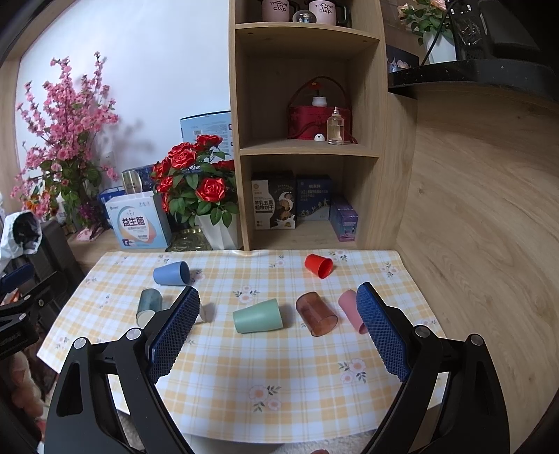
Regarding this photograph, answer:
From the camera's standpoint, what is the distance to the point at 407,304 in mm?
511

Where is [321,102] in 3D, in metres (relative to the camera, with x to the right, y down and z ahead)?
(0.171, -0.482, 0.686)

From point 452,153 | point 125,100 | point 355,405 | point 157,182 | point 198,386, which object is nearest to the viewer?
point 355,405

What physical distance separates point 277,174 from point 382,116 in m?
0.498

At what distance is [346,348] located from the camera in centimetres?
42.4

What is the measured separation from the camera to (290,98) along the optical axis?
30.08 inches

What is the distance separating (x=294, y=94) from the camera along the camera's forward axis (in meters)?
0.749

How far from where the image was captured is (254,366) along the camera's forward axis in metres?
0.398

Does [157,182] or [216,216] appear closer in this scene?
[216,216]

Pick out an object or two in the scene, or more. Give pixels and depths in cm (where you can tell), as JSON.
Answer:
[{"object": "wooden wall", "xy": [489, 210]}, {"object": "green cup", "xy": [258, 316], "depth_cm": 45.2}, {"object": "brown translucent cup", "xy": [316, 314], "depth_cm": 44.3}]

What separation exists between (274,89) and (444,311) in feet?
3.202

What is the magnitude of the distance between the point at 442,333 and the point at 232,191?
743mm

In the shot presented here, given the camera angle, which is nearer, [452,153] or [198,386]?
[198,386]

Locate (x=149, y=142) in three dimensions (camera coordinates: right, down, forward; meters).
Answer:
(-0.630, -0.449, 0.877)

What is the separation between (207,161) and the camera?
1.983 ft

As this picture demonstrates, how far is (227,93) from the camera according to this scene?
2.578ft

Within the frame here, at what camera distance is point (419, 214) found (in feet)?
1.861

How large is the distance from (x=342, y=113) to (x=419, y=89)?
0.312 meters
